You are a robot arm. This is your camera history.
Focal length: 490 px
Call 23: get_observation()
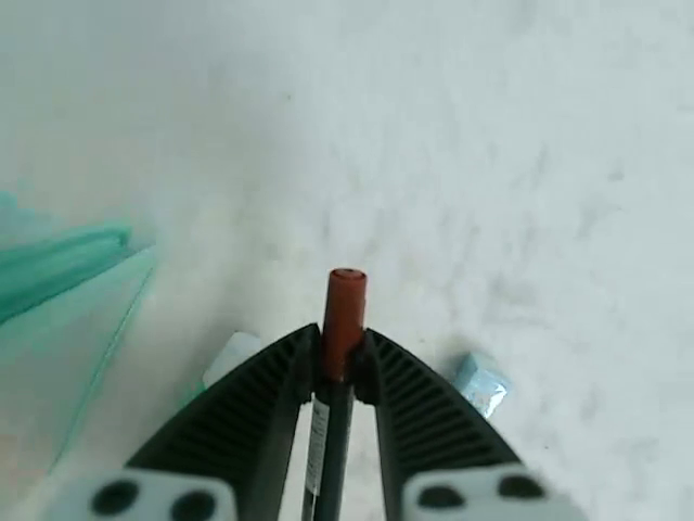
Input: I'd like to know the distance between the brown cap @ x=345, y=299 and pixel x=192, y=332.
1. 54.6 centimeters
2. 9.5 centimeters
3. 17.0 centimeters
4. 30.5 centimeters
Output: 2.
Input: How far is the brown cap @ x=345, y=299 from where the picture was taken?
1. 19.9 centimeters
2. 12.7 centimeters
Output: 2.
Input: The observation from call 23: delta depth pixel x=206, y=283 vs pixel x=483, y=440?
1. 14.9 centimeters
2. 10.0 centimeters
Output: 2.
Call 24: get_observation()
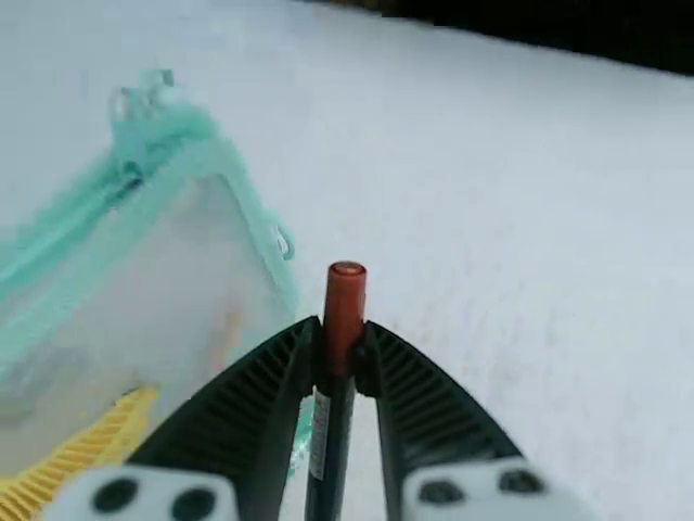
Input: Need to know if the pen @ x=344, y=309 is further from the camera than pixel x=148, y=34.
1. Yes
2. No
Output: 2.
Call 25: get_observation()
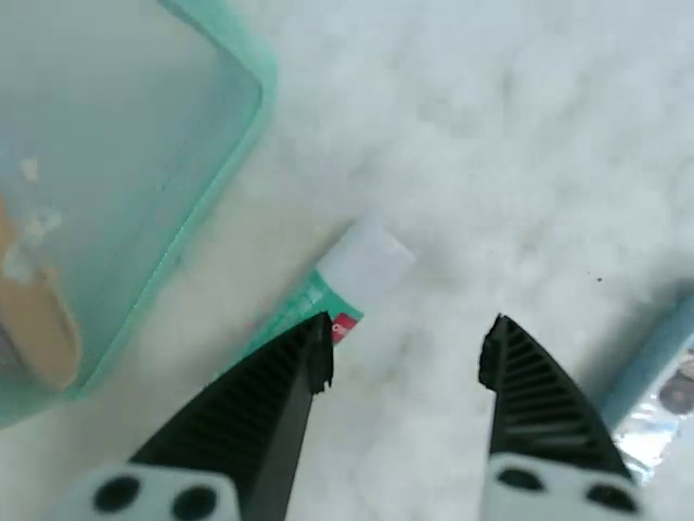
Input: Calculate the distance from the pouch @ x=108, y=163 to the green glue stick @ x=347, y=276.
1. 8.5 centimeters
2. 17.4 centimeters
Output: 1.
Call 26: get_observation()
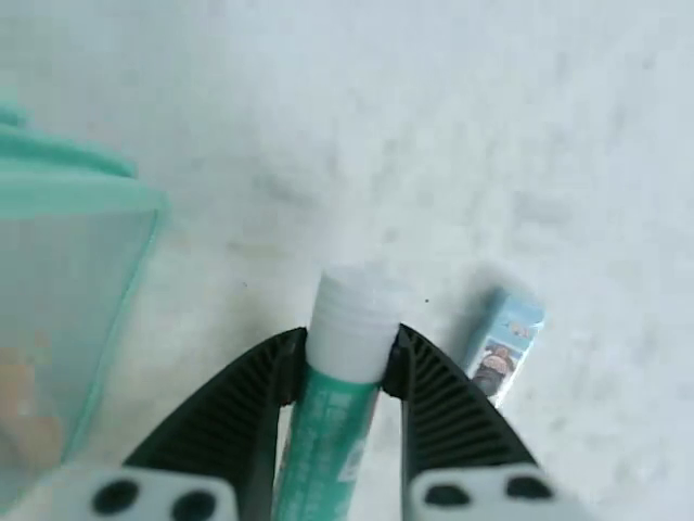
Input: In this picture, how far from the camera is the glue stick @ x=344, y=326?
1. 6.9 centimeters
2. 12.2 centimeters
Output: 2.
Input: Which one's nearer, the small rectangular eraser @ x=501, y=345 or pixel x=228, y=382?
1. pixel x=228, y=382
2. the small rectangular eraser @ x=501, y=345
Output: 1.
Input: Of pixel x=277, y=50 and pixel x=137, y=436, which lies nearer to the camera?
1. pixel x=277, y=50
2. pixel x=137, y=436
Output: 1.
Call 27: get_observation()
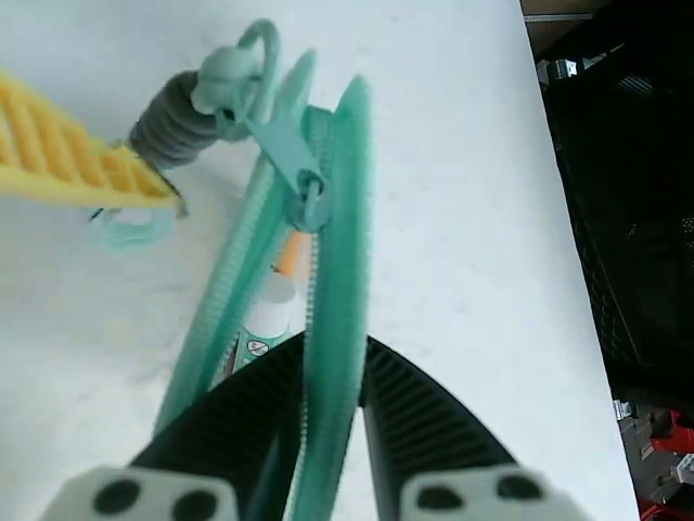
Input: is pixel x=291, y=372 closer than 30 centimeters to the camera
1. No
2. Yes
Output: 2.
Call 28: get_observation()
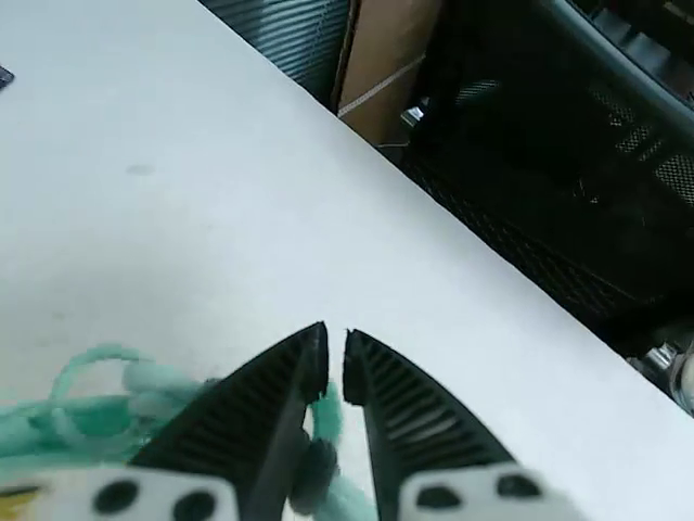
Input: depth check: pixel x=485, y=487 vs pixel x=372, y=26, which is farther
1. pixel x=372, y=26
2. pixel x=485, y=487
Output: 1.
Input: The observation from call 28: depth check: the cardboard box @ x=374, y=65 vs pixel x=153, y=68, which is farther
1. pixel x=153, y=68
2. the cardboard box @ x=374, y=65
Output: 2.
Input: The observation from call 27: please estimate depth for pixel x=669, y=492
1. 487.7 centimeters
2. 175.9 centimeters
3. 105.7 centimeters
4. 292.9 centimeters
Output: 2.
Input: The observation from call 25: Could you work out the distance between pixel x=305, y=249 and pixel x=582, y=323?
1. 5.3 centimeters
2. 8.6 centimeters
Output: 2.
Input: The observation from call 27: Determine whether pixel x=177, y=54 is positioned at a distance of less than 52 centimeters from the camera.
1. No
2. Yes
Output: 2.
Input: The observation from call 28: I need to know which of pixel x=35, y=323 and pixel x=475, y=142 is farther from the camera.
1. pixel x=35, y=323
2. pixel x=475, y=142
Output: 2.
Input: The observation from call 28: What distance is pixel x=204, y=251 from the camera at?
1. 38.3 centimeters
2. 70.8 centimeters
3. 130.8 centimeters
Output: 1.
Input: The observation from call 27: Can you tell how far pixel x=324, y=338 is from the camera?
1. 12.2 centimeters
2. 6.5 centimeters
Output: 1.
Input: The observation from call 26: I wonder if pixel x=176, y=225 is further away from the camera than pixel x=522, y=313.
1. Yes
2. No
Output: 1.
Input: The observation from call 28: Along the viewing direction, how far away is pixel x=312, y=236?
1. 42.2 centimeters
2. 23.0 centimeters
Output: 1.
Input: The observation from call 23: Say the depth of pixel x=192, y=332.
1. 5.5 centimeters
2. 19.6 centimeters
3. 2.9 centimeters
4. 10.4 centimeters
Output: 2.
